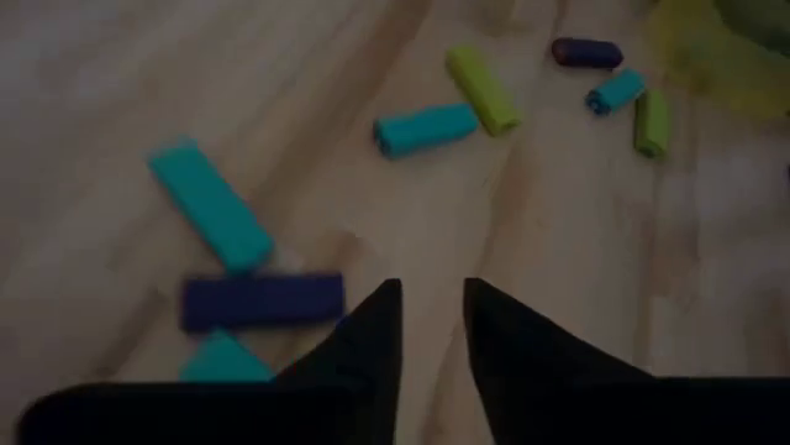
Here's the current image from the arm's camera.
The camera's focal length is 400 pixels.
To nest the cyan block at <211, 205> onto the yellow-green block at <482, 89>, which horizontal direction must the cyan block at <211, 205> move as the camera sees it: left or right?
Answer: right
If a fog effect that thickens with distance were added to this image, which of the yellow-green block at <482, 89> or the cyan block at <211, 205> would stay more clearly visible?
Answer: the cyan block
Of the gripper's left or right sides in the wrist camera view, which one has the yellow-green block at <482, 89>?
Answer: right
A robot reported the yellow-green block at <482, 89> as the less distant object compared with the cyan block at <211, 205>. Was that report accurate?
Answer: no
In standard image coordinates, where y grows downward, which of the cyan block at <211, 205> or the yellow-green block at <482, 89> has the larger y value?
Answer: the cyan block
